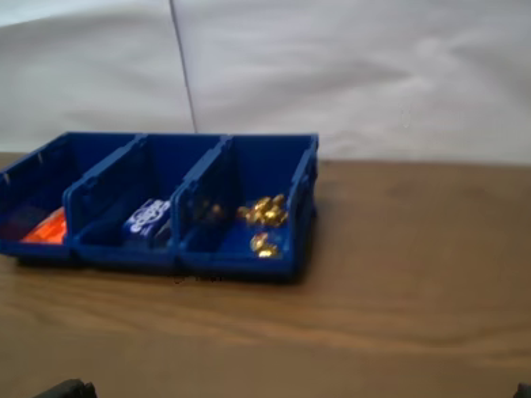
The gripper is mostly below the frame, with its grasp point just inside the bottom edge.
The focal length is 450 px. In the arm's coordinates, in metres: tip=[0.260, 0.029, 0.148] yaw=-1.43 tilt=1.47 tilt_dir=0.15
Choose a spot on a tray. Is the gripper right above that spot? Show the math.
Tray: pixel (257, 245)
Going straight down, the gripper lands: below the picture
Error right in the picture ≈ -0.063 m
Error up in the picture ≈ 0.283 m
Picture right, in the arm's axes = (cos(yaw), sin(yaw)) = (cos(-1.43), sin(-1.43)) = (0.140, -0.990)
Picture up, in the arm's axes = (-sin(yaw), cos(yaw)) = (0.990, 0.140)
Move = error right × picture right + error up × picture up = -0.063 × (0.140, -0.990) + 0.283 × (0.990, 0.140) = (0.271, 0.102) m
New position = tip + move = (0.260, 0.029) + (0.271, 0.102) = (0.531, 0.131) m
Distance to move = √(0.271² + 0.102²) = 0.290 m
Lined up (within 0.02 m)? 0.290 ≥ 0.02, so no
